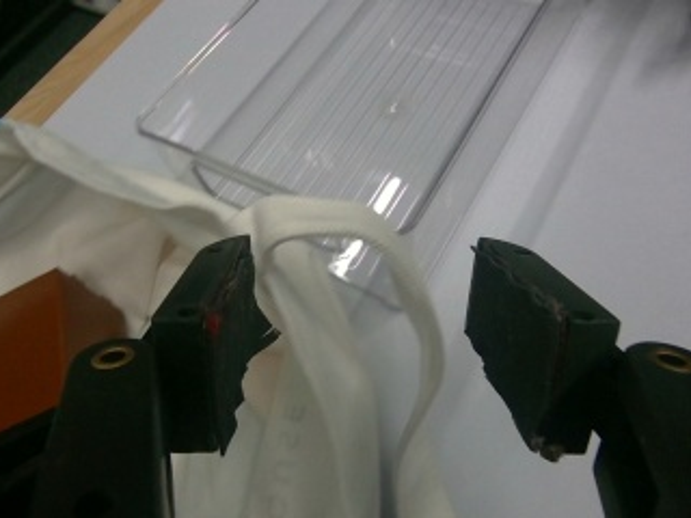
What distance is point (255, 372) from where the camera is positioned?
0.744 feet

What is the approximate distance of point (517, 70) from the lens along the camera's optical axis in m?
0.313

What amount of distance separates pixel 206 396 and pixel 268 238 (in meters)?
0.067

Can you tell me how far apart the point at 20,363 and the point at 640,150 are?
0.329 metres

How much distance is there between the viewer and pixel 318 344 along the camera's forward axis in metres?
0.158

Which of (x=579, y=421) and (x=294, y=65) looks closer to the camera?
(x=579, y=421)

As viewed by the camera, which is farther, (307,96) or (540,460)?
(307,96)

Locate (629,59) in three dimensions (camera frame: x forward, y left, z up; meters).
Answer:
(0.302, -0.178, 0.125)

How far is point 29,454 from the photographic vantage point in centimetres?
6.5

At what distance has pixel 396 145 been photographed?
0.298 metres

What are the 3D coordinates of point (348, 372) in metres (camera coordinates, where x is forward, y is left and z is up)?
(0.166, -0.001, -0.040)

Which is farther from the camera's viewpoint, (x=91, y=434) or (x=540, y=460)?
(x=540, y=460)

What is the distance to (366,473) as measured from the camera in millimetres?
166

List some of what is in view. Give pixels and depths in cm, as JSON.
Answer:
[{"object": "block", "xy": [22, 344], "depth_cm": 19.4}]

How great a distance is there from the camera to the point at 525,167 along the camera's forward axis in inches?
10.83

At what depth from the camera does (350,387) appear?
0.165 metres

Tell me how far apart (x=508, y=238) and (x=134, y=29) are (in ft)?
1.314

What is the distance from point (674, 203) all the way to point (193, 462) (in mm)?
275
